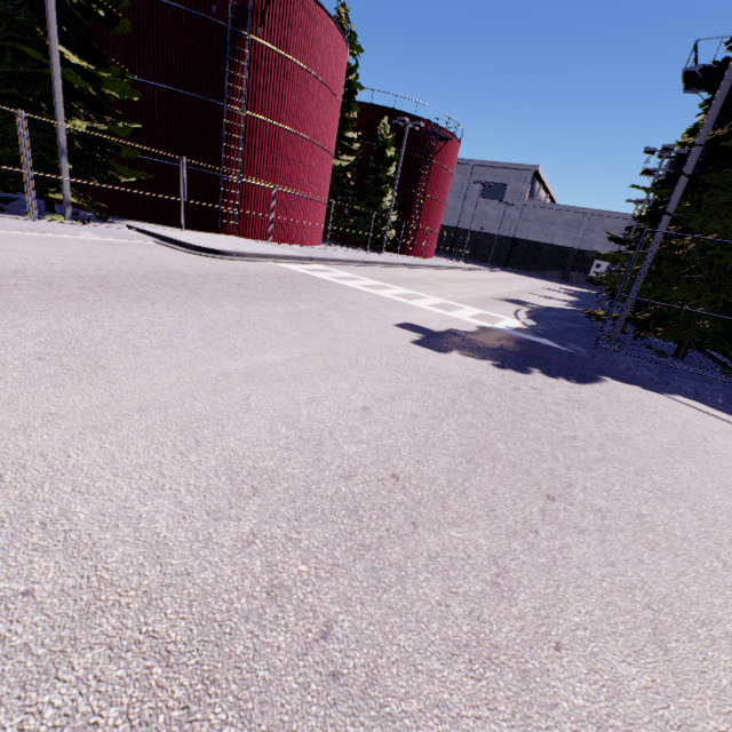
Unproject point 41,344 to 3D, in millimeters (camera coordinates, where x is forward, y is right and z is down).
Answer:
(4215, -3734, -244)

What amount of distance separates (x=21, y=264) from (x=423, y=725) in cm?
970

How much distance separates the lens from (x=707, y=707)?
6.17 ft

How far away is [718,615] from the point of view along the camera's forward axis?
2441 mm

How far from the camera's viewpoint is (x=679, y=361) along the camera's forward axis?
10469 mm

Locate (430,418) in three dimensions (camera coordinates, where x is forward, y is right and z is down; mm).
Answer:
(4367, 771, 621)

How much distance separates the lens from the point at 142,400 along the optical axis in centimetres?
353

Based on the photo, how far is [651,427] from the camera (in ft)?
18.0

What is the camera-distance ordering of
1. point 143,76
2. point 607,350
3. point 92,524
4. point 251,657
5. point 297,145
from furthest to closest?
point 297,145 > point 143,76 > point 607,350 > point 92,524 > point 251,657

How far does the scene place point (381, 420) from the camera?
4.08 meters

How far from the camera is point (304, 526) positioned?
2477mm

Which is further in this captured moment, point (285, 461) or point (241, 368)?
point (241, 368)

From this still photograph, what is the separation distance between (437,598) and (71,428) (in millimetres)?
3042

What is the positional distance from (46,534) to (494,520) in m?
2.95

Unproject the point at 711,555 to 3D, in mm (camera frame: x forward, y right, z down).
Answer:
(3008, 2843, 1556)

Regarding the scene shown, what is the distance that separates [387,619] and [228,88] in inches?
891

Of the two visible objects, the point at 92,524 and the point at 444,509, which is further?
the point at 444,509

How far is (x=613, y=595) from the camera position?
7.98ft

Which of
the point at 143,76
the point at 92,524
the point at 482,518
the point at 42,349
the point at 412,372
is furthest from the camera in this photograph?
the point at 143,76

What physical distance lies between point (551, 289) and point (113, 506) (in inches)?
1457

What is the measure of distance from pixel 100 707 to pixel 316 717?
0.85m

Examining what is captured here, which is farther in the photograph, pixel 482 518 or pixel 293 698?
pixel 482 518

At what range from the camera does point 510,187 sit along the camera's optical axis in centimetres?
6016
